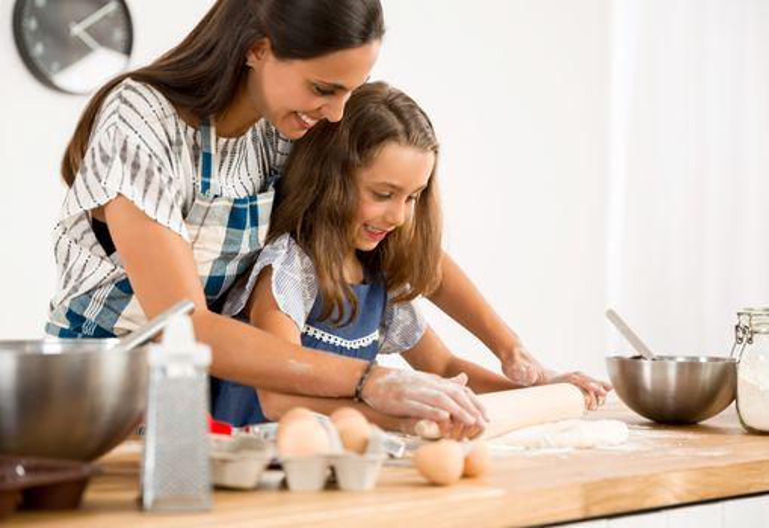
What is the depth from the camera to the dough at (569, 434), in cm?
159.7
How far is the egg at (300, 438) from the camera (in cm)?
111.9
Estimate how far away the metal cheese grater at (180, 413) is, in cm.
98.1
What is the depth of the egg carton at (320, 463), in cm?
112.0
